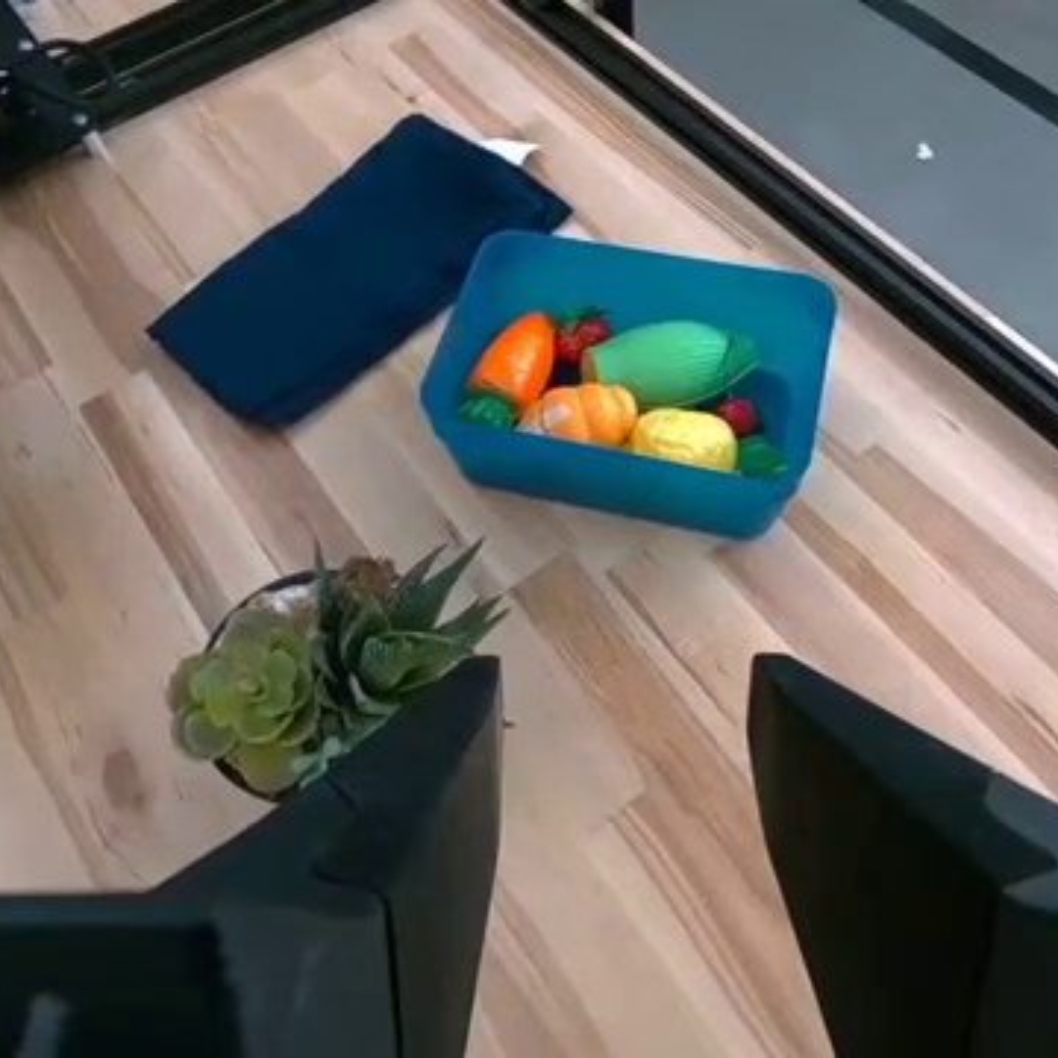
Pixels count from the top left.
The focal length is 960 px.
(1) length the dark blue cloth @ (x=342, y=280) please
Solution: approximately 231 mm
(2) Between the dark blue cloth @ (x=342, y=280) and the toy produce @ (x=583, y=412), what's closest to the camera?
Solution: the toy produce
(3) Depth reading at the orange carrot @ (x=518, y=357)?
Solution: approximately 505 mm
